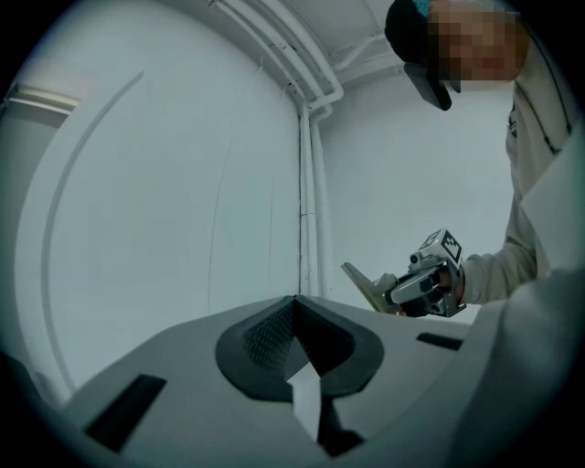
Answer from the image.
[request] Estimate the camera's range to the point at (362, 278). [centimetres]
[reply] Approx. 19.0 cm
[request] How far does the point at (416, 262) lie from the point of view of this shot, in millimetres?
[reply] Approx. 224 mm
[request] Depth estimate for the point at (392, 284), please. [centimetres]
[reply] Approx. 19.6 cm
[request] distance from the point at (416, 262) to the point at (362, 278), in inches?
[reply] Approx. 5.9 in
